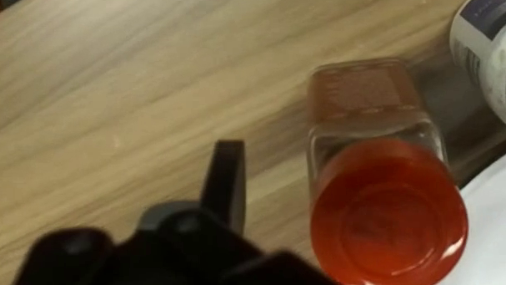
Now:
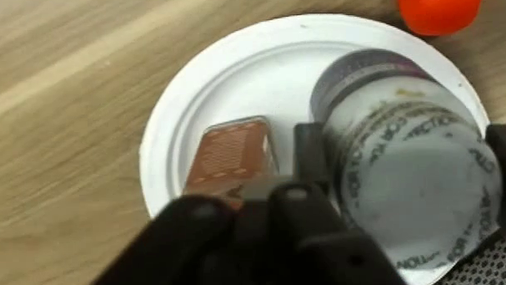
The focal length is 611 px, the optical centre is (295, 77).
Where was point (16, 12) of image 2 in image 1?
[233, 96]
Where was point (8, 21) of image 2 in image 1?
[221, 109]
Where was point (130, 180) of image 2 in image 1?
out of view
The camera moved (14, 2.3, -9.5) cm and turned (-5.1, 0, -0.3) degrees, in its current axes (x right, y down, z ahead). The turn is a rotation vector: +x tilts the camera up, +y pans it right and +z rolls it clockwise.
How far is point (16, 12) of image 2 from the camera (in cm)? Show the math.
Same point in image 1: (233, 96)
Lens distortion: small
Without the rotation = (233, 96) rotated by (5.1, 0, 0.3) degrees = (233, 41)
Shift in x = 233 − 16 = 217 px
Pixels from centre = 233 − 295 = -62 px
Depth = (focal length × move right − pixels from centre × move ahead) ÷ shift = (611 × 14 − (-62) × (-9.5)) ÷ 217 = (8554 − 589) ÷ 217 = 7965 ÷ 217 = 36.7 cm
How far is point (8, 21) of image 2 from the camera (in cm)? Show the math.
Same point in image 1: (221, 109)
Lens distortion: small
Without the rotation = (221, 109) rotated by (5.1, 0, 0.3) degrees = (221, 54)
Shift in x = 221 − 8 = 213 px
Pixels from centre = 221 − 295 = -74 px
Depth = (focal length × move right − pixels from centre × move ahead) ÷ shift = (611 × 14 − (-74) × (-9.5)) ÷ 213 = (8554 − 703) ÷ 213 = 7851 ÷ 213 = 36.9 cm
